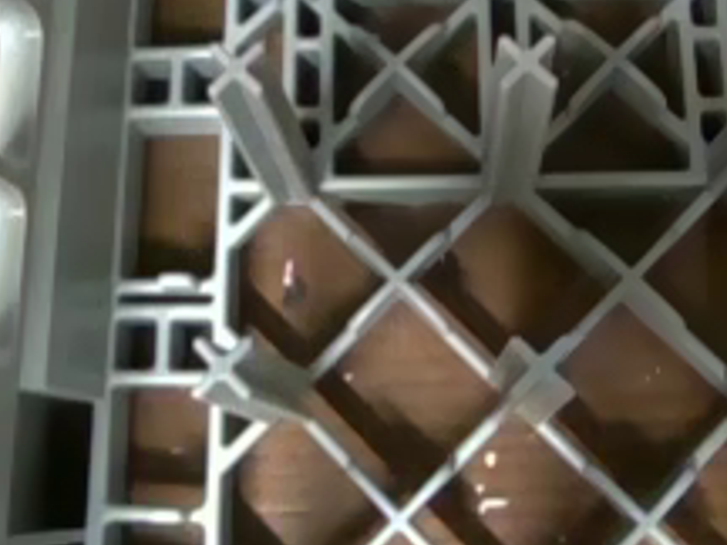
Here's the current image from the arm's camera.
In the real scene, point (15, 253) and point (257, 371) are separated by 6.0 centimeters, point to point.
The estimated distance from point (220, 149) to point (445, 291) is 6.8 centimeters.
Point (445, 291) lies at roughly 27.8 centimeters from the camera.
Comparing point (220, 149) and point (15, 253), the more distant object is point (220, 149).
